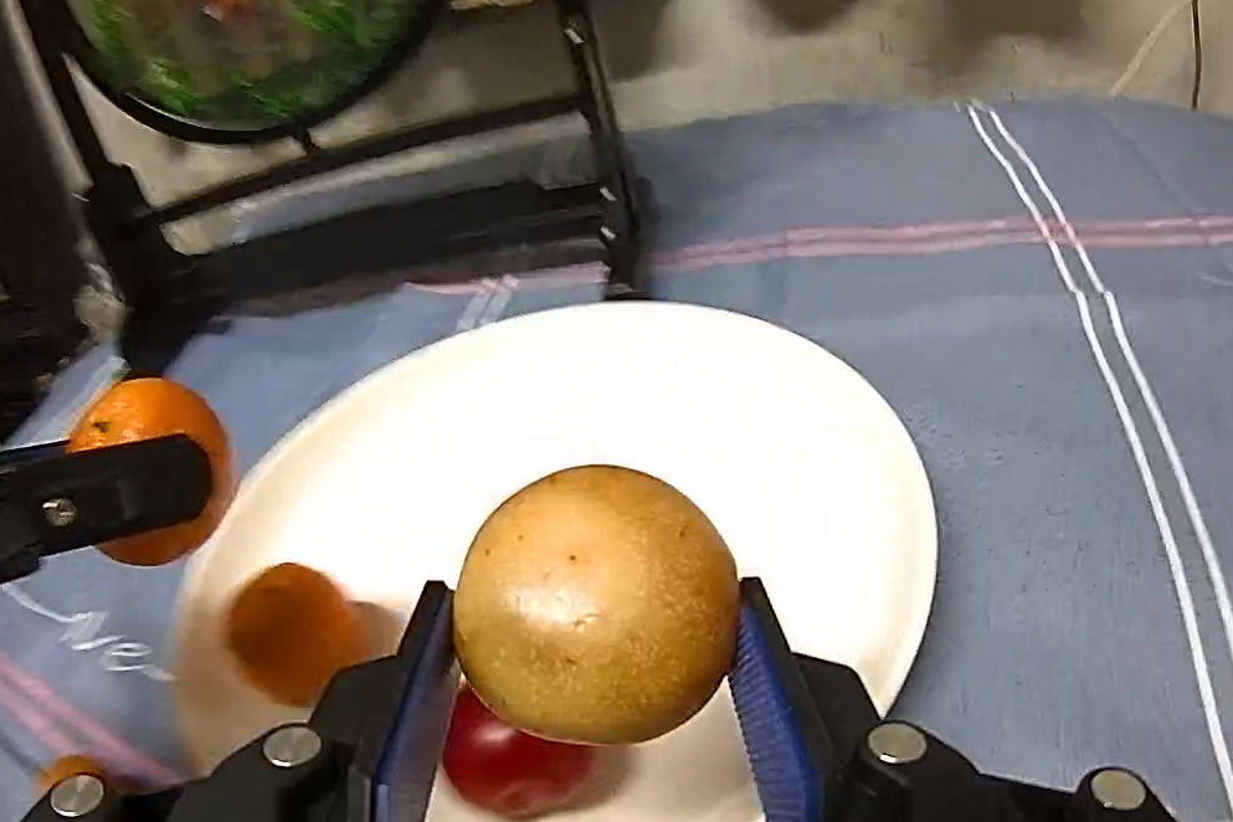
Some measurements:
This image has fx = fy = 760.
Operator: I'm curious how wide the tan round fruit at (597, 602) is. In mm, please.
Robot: 44 millimetres
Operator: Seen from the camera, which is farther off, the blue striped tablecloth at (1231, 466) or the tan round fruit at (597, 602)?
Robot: The blue striped tablecloth
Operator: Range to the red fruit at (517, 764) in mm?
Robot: 166 millimetres
